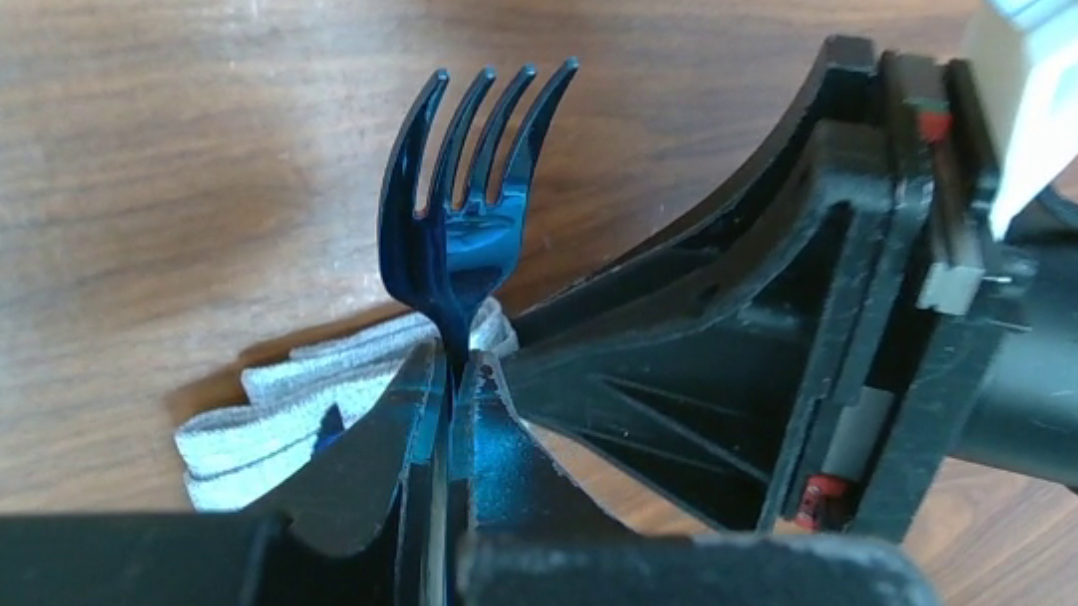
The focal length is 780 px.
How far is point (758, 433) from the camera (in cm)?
17.1
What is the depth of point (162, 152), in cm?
18.4
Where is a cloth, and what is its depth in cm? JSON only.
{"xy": [240, 451], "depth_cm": 18.9}
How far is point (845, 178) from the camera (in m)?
0.126
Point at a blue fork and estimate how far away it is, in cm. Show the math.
Location: (449, 252)
Edges: (384, 184), (523, 227)
Size in pixels = sqrt((523 - 384)^2 + (227 - 184)^2) = 145 px
True size ≈ 2.5 cm
Distance from the camera = focal length * true size / size in pixels = 780 * 2.5 / 145 = 13.4 cm
